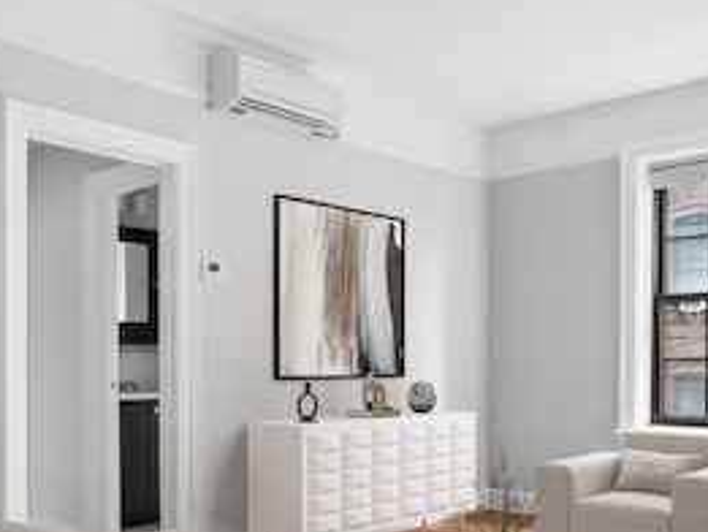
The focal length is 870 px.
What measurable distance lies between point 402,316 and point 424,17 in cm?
194

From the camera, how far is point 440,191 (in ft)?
20.0

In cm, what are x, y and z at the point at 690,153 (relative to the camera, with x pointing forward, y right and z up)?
(545, 208, 68)

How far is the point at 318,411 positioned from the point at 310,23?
2.12m

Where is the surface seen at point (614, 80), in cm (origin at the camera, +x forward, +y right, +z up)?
(540, 158, 110)

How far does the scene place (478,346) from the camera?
6.30 meters

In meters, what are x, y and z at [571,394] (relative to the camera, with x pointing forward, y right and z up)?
(5.82, 1.48, -0.89)

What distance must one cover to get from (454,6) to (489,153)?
7.53 feet

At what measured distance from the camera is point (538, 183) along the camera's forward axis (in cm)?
622

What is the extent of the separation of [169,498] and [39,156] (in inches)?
97.8

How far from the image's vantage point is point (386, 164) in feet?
18.6

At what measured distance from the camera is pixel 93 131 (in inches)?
159

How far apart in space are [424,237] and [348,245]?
80cm

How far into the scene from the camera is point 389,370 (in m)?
5.49

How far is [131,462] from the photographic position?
5.32 metres

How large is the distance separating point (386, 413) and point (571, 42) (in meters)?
2.28

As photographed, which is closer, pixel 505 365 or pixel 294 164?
pixel 294 164

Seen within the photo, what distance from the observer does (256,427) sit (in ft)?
14.8

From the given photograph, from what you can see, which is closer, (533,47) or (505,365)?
(533,47)

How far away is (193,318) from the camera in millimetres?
4424

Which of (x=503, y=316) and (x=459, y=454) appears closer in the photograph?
(x=459, y=454)
